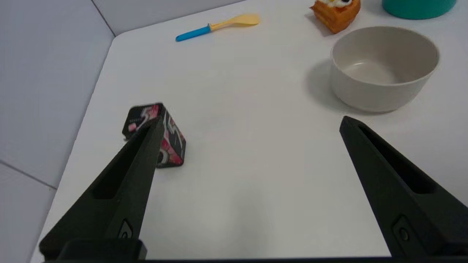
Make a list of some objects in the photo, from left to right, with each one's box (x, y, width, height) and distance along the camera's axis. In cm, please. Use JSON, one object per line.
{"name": "yellow and blue spatula", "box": [176, 14, 84, 28], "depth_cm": 47.4}
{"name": "orange waffle toy", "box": [310, 0, 51, 34], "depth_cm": 38.0}
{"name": "beige bowl", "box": [330, 26, 109, 86], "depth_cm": 32.5}

